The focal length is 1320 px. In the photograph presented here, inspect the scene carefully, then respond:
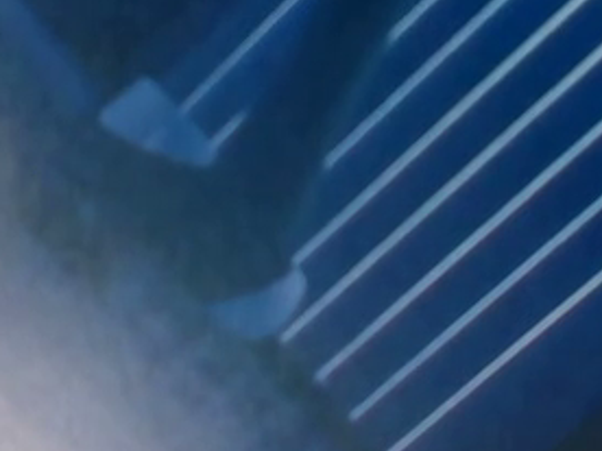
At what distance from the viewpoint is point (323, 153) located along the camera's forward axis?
123mm

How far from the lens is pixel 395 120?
120mm

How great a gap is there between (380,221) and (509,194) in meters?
0.01

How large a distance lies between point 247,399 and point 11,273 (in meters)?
0.03

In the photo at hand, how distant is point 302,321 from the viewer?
127 millimetres

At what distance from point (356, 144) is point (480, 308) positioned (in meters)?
0.02

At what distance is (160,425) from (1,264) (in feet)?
0.07

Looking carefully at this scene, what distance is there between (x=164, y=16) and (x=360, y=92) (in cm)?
2.0

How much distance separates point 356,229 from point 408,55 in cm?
1.7

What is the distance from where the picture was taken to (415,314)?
12.4cm

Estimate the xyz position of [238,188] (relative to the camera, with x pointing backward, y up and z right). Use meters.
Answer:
(-0.125, 0.004, -0.006)

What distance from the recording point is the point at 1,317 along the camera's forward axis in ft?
0.44

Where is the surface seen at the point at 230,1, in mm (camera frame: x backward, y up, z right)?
(-122, 21, -6)

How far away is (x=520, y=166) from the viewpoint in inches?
4.64

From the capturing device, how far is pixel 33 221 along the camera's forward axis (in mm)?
132

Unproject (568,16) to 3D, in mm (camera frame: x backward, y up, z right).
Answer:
(-114, 18, 23)

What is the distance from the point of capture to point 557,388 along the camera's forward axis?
0.399 feet

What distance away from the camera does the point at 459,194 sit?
0.12 metres
